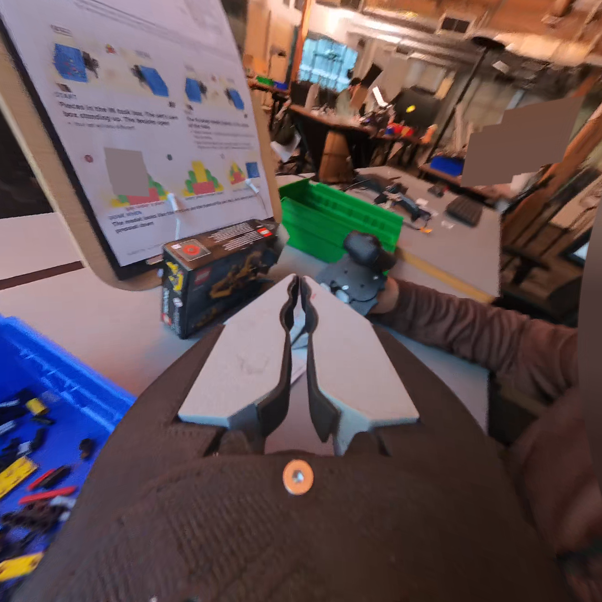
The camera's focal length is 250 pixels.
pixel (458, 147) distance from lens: 103.5 inches
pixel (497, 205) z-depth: 98.1 inches
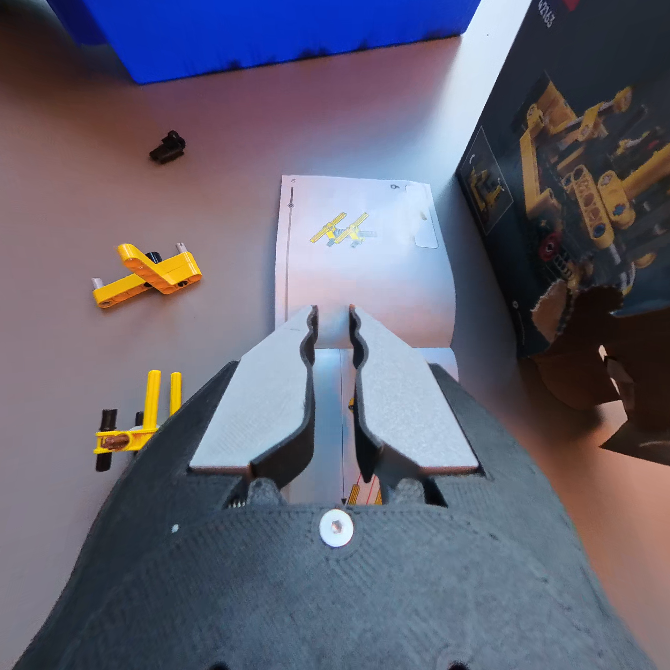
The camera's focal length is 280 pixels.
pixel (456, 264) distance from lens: 7.1 inches
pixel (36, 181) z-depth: 6.9 inches
